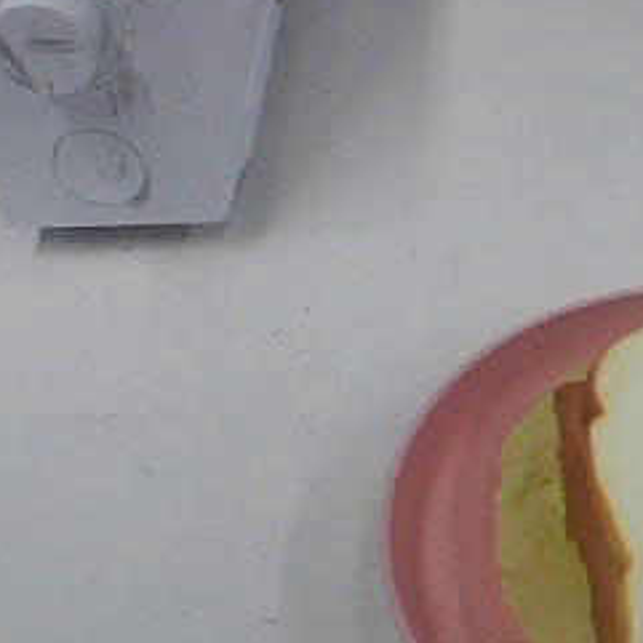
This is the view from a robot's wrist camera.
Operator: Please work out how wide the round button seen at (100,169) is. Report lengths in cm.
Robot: 3.5 centimeters.
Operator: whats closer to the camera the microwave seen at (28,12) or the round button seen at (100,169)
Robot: The microwave.
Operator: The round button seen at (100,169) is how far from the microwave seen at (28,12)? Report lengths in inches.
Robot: 3.1 inches.
